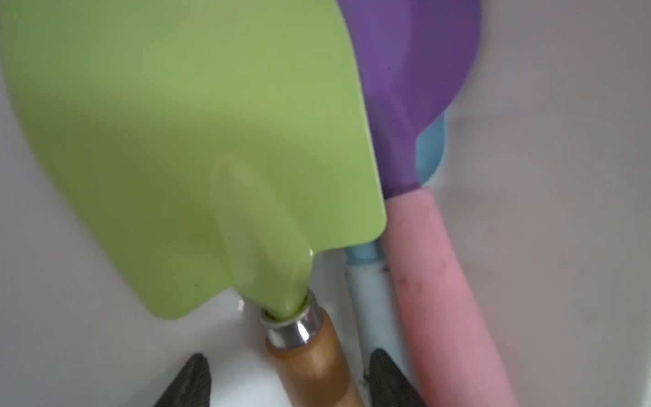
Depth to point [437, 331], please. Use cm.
8.7
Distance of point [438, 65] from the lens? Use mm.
94
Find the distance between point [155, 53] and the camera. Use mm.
58
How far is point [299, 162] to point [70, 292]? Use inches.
2.7
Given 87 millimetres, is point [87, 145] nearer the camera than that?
Yes
